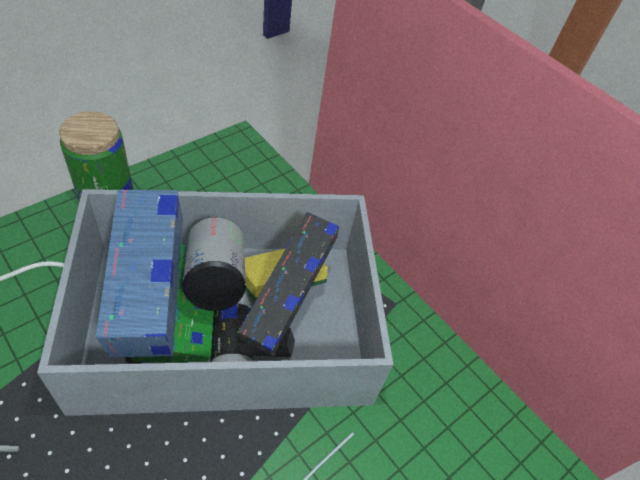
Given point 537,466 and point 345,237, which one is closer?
point 537,466

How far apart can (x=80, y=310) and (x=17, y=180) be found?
165.1 cm

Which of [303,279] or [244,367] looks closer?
[244,367]

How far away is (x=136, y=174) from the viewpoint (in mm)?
922

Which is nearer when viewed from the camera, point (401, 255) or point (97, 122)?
point (97, 122)

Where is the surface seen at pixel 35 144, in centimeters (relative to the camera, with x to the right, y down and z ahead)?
(-113.5, -38.1, 221.2)

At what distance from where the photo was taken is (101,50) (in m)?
2.637

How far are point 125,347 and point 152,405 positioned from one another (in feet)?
0.311

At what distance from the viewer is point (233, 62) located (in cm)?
270.3

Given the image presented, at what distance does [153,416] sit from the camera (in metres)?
0.680

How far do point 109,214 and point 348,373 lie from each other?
1.295 ft

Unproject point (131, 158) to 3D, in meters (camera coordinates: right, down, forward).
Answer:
(-0.757, -0.327, 2.227)

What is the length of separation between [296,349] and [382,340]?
155 mm

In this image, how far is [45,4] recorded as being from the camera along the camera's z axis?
2.815 metres

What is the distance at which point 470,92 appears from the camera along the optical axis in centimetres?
84.3

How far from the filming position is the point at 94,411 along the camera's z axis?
2.182 ft

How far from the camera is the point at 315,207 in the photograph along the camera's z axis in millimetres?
787

